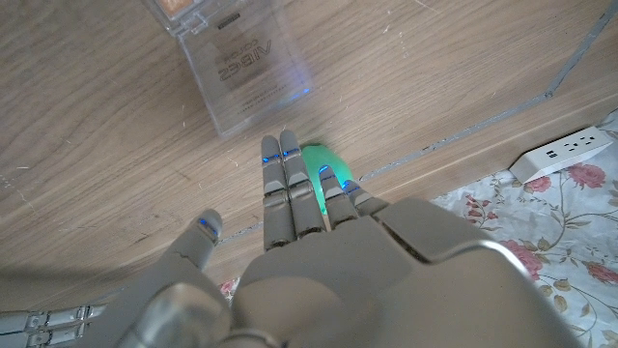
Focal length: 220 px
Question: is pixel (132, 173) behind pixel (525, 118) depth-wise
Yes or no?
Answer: No

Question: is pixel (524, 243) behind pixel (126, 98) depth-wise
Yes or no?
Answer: Yes

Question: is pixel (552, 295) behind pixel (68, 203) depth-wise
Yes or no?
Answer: Yes

